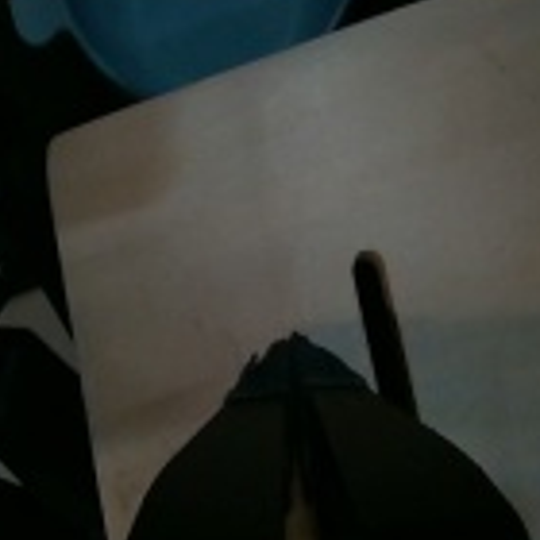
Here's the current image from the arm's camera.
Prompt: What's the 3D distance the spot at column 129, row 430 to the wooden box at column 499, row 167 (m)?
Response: Approximately 0.096 m.

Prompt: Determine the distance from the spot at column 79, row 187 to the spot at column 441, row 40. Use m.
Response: Approximately 0.089 m.

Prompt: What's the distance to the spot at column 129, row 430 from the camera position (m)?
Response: The depth is 0.135 m.

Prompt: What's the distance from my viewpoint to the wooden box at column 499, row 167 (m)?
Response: Estimated at 0.141 m.

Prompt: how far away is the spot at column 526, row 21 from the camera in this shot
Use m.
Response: It's about 0.145 m away.

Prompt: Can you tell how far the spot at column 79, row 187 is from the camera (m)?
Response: Around 0.142 m.

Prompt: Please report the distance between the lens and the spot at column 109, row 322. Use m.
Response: About 0.138 m from the camera.

